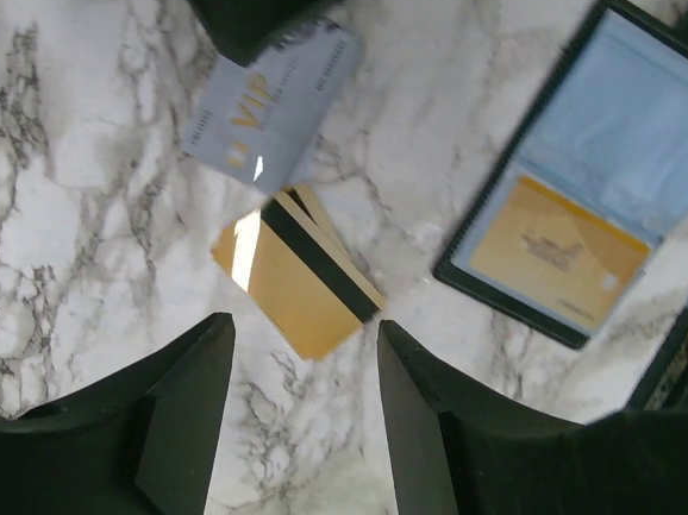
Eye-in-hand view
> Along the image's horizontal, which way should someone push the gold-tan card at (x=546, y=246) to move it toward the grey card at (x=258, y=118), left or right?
left
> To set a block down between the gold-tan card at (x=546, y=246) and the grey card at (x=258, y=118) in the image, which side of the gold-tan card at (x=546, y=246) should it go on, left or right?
left
